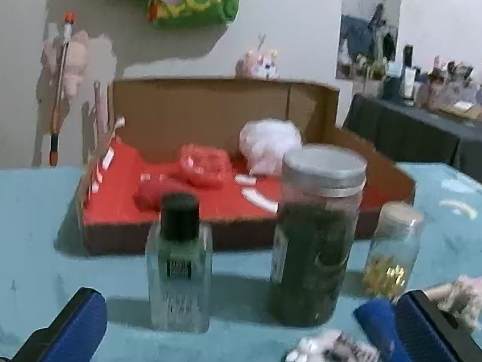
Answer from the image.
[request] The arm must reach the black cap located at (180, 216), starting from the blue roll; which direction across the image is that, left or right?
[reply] Left
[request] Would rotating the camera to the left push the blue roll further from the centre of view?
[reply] Yes
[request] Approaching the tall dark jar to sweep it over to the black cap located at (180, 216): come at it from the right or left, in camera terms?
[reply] Right
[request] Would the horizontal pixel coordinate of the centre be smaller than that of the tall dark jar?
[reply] Yes
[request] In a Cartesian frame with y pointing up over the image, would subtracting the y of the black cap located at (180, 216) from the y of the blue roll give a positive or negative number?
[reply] Negative
